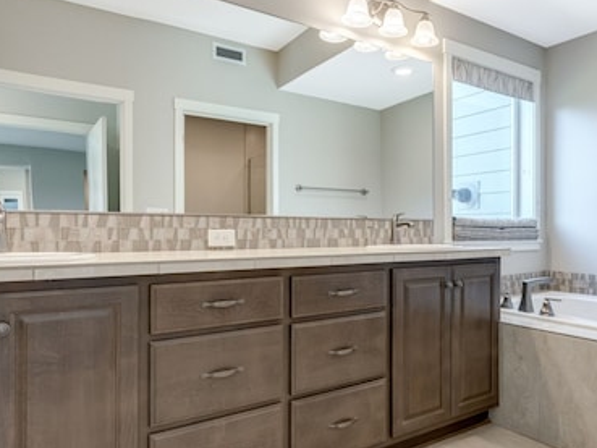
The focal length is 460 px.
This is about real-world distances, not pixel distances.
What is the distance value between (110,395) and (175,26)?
1430mm

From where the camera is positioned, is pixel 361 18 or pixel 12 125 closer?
pixel 12 125

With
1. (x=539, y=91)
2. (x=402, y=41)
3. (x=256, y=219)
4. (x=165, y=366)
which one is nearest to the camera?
(x=165, y=366)

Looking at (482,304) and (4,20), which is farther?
(482,304)

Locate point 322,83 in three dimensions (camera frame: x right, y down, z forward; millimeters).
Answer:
(138, -695, 2355)

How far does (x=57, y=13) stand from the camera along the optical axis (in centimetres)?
186

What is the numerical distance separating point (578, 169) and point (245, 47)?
230 centimetres

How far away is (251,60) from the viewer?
2.18 meters

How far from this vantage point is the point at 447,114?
2666mm

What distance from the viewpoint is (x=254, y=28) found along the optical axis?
2177 millimetres

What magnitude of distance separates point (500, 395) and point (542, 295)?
3.24 ft

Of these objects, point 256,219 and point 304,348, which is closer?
point 304,348

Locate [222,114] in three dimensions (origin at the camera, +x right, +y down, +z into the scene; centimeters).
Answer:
(-31, -47, 212)

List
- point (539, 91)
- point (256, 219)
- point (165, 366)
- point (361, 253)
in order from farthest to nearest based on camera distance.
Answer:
1. point (539, 91)
2. point (256, 219)
3. point (361, 253)
4. point (165, 366)

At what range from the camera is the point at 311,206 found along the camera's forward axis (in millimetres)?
2290

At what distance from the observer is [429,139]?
2.63 meters

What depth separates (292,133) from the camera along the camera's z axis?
7.43 feet

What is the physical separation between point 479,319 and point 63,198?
1.82m

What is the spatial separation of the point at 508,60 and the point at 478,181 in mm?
859

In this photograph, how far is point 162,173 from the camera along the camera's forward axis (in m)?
1.98

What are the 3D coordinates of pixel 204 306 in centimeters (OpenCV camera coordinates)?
(-28, 26, 152)

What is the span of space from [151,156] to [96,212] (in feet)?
0.98

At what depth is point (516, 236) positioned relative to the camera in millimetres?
2960
